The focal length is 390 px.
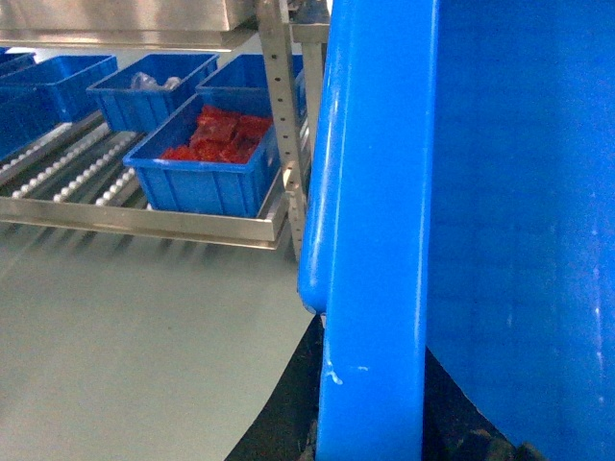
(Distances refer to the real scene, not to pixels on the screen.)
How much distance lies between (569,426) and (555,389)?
0.71 inches

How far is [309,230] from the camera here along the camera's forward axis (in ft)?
0.228

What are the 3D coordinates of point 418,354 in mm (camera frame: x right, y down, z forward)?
(16, 19, 63)

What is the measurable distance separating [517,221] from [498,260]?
26 millimetres

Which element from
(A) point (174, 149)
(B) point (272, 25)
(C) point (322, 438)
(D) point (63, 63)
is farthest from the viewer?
(D) point (63, 63)

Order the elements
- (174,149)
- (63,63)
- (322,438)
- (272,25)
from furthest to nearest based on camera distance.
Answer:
1. (63,63)
2. (174,149)
3. (272,25)
4. (322,438)

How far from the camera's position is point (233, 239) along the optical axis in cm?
108.0

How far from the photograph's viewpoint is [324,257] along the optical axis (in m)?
0.067

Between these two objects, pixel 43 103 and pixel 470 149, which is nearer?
pixel 470 149

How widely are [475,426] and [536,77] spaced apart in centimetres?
23.5

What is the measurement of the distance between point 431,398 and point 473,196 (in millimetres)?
174

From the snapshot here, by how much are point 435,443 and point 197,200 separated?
1.052 metres

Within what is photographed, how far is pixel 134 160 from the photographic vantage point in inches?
39.45

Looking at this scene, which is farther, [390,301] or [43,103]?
[43,103]

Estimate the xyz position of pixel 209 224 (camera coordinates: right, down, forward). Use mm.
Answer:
(-296, -38, 1052)

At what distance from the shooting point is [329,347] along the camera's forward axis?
63mm

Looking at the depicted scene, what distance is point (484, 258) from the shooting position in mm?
214

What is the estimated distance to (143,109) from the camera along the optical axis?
1.423m

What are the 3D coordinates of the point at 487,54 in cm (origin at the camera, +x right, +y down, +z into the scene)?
(10.6, -11.5, 24.0)

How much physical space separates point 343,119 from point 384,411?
0.050 m

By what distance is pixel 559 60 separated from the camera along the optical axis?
9.13 inches

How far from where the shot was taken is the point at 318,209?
6.9 centimetres

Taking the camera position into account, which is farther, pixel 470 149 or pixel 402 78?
pixel 470 149
